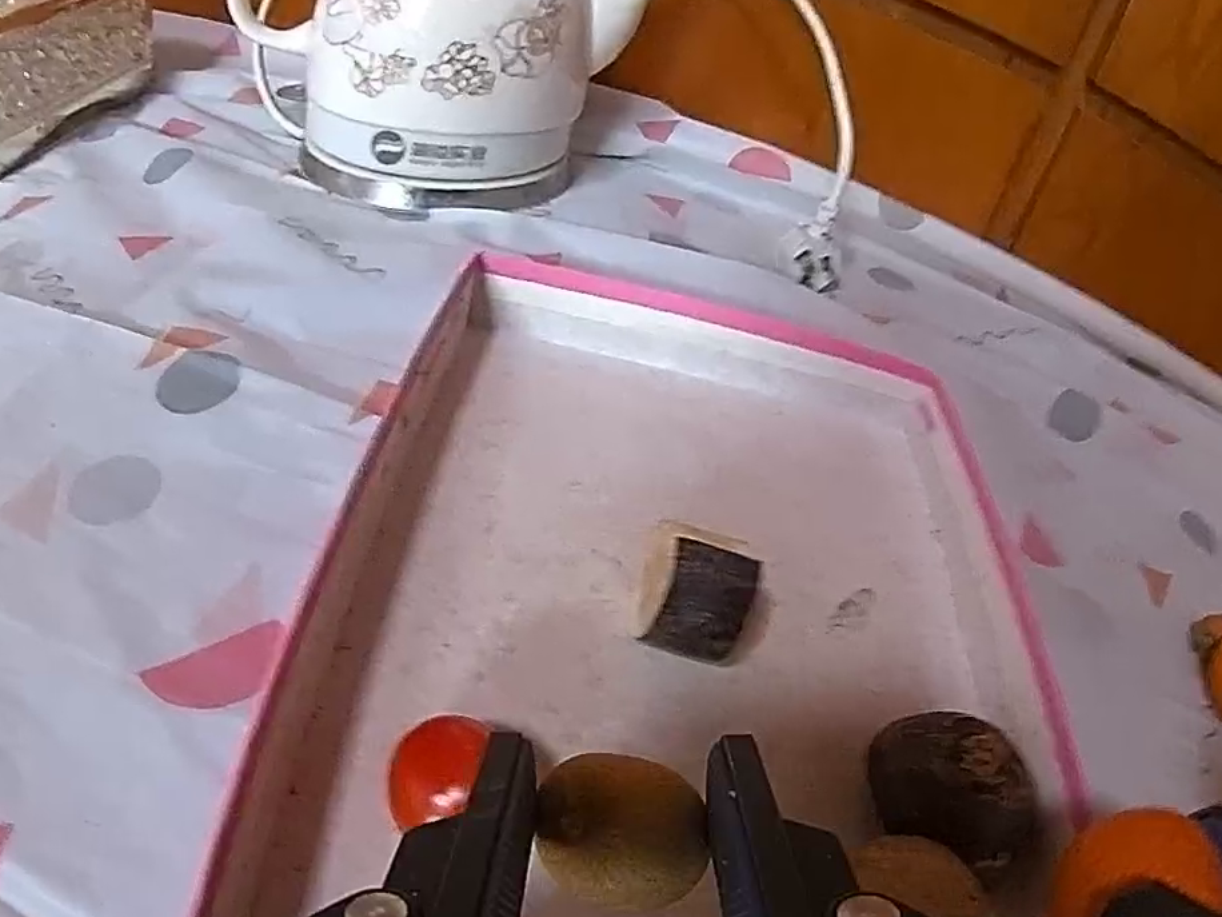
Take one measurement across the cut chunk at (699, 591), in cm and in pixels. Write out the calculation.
Real size ≈ 3.0 cm
Endpoints: (679, 656), (717, 539)
Apparent size = √((717 - 679)² + (656 - 539)²) = 123 px
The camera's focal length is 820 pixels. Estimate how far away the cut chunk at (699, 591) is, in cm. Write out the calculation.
Depth = focal length × real size / apparent size = 820 × 3.0 / 123 = 20.0 cm
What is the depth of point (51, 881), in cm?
13.1
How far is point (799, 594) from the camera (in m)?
0.24
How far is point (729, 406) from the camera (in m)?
0.30
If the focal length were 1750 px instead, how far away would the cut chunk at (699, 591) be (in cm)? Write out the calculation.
Depth = focal length × real size / apparent size = 1750 × 3.0 / 123 = 42.7 cm
